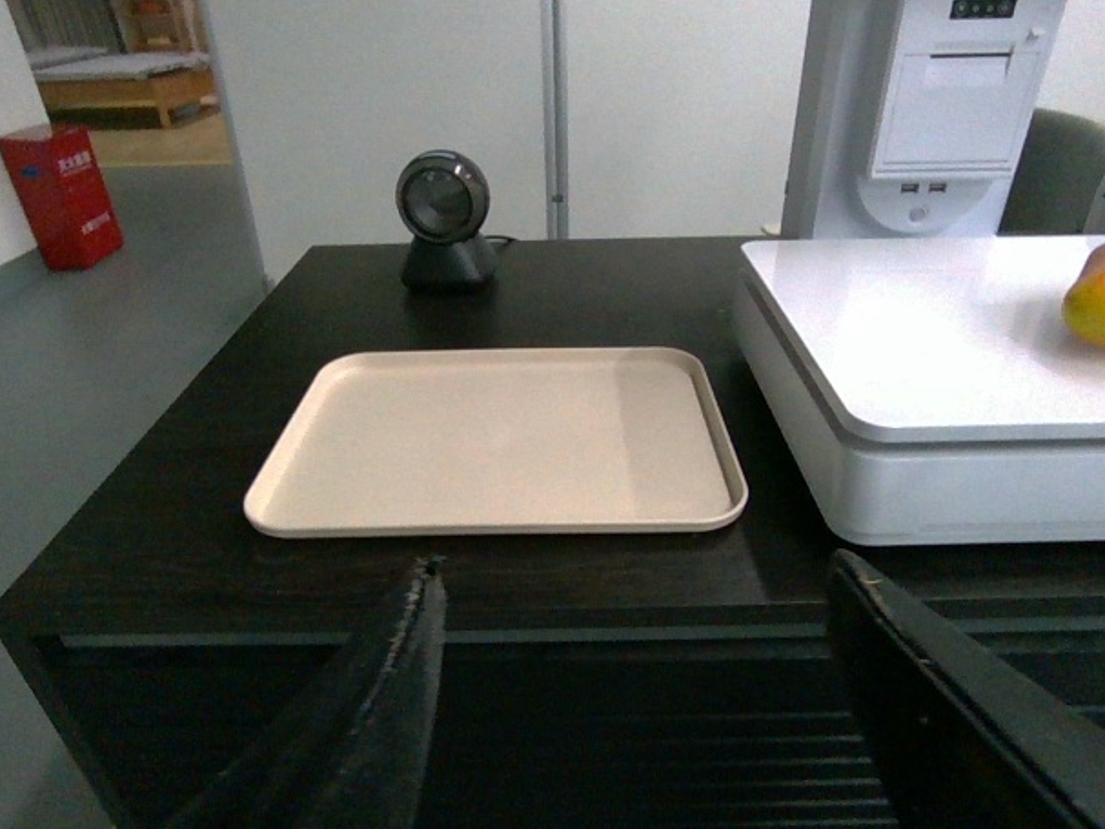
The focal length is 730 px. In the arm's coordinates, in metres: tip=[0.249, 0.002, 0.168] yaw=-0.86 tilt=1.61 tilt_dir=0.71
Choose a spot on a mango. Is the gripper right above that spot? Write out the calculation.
Mango: at (1096, 305)
Spot straight below the gripper: below the image
Offset right in the image ≈ 0.280 m
Offset up in the image ≈ 0.292 m
Image right, in the arm's axes = (cos(yaw), sin(yaw)) = (cos(-0.86), sin(-0.86)) = (0.652, -0.758)
Image up, in the arm's axes = (-sin(yaw), cos(yaw)) = (0.758, 0.652)
Move = offset right × image right + offset up × image up = 0.280 × (0.652, -0.758) + 0.292 × (0.758, 0.652) = (0.404, -0.022) m
New position = tip + move = (0.249, 0.002) + (0.404, -0.022) = (0.653, -0.020) m
Distance to move = √(0.404² + (-0.022)²) = 0.405 m
Lined up (within 0.02 m)? 0.405 ≥ 0.02, so no
